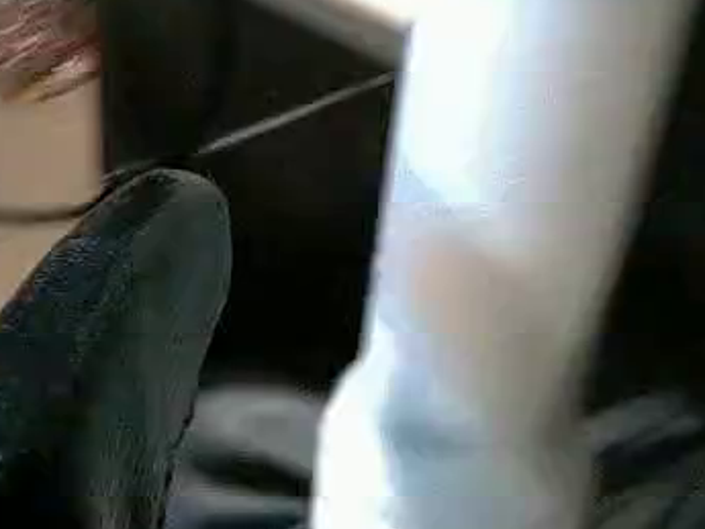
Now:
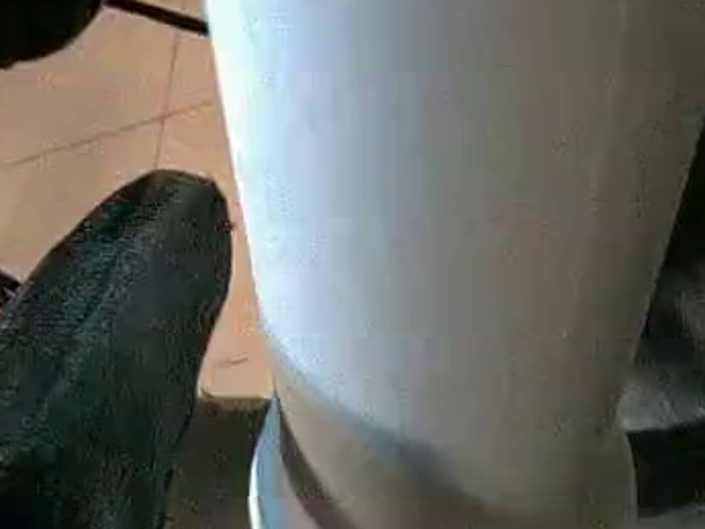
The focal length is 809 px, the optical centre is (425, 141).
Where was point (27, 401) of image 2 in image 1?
on the gripper
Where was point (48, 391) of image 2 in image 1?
on the gripper
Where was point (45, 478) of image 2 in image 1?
on the gripper
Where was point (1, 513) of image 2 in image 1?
on the gripper
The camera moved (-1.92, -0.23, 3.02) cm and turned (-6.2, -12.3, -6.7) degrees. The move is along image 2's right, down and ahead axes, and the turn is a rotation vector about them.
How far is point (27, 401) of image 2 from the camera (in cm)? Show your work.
In image 1: it moves with the camera, so can't triangulate
Depth ≈ 5.9 cm
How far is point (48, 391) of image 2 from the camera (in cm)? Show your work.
In image 1: it moves with the camera, so can't triangulate
Depth ≈ 6.0 cm
